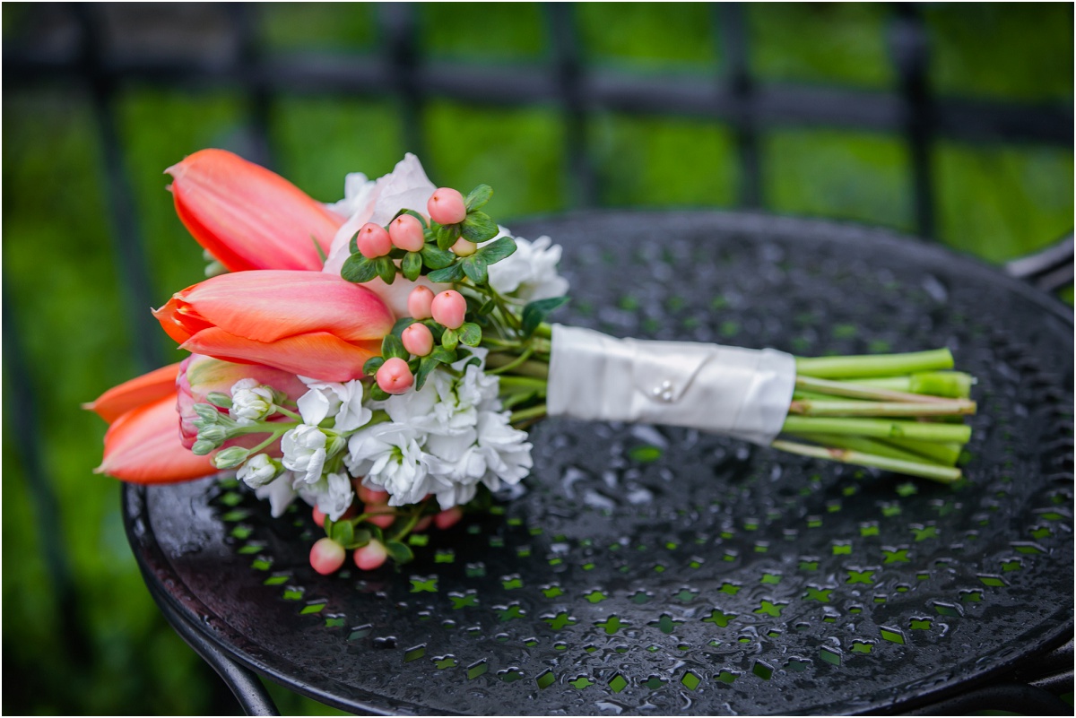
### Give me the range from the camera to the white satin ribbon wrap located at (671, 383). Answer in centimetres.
54.3

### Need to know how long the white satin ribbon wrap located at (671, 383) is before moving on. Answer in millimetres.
82

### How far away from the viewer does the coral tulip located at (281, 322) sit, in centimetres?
47.2

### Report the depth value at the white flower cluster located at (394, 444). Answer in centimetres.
49.1

